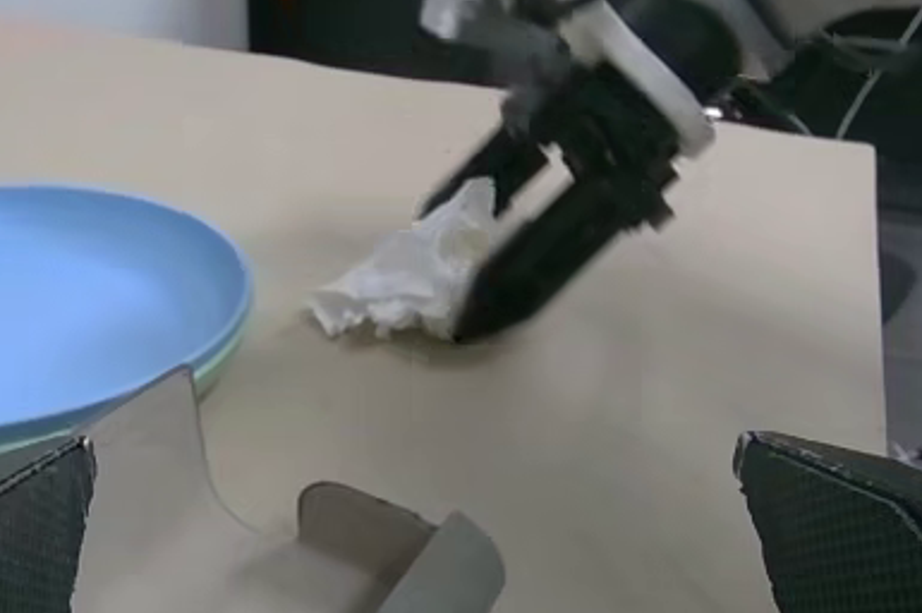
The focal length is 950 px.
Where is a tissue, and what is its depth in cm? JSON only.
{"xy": [413, 281], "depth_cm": 34.8}
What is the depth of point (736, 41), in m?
0.308
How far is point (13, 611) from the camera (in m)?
0.079
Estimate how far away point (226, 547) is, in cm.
25.9
